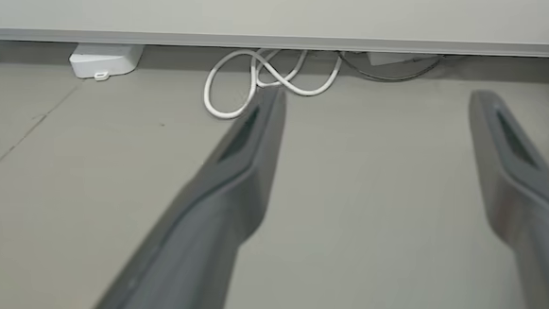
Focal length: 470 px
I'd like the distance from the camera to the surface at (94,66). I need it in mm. 791
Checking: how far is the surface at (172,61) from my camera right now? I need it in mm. 799
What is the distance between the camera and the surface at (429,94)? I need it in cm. 63.7
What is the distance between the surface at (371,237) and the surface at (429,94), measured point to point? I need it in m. 0.247
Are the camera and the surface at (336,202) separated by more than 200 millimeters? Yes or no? Yes
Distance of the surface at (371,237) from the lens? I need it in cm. 50.3
